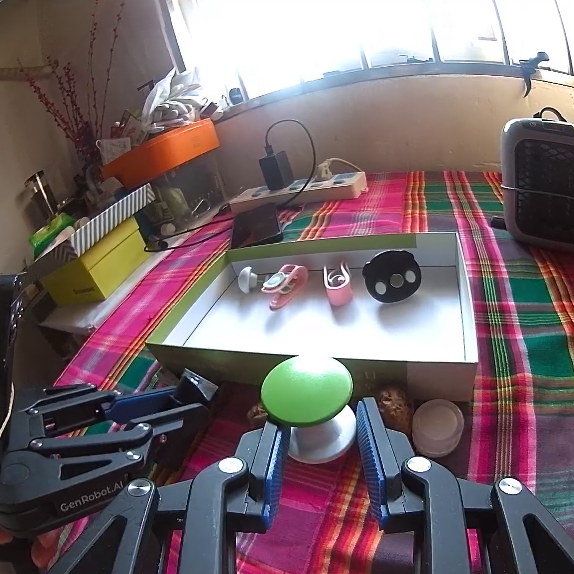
[request] If you need the shorter item, which of the orange bin located at (158, 156) or the green-capped knob should you not choose?
1: the green-capped knob
2: the orange bin
[reply] 2
[request] If you stood beside the camera facing the same way as the lens, which side is the shallow box located at (417, 342) on, left or right?
1: right
2: left
[reply] 1
[request] Taking x to grow rightward, would the offset dx = x_object - x_centre for the shallow box located at (417, 342) be negative or positive?
1: negative
2: positive
[reply] 2
[request] Claim one: the orange bin located at (158, 156) is bigger than the green-capped knob. Claim two: the green-capped knob is bigger than the orange bin located at (158, 156). Which claim is false, claim two or claim one?
1: claim two
2: claim one
[reply] 1
[request] After turning this image 90 degrees to the right, is the orange bin located at (158, 156) in the top or bottom half?
1: top
2: bottom
[reply] 1
